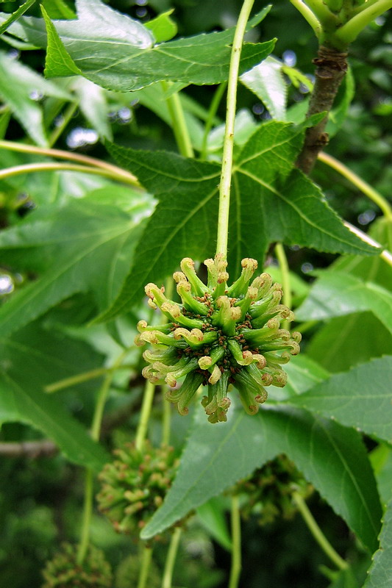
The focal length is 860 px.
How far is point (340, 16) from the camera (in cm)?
18.1
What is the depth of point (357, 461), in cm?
19.2
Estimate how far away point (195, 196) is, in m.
0.20
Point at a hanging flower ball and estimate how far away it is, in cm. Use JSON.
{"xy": [219, 337], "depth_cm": 16.0}
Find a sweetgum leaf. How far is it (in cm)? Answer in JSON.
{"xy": [251, 207], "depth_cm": 20.4}
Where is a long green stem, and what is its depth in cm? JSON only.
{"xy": [89, 472], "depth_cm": 25.8}
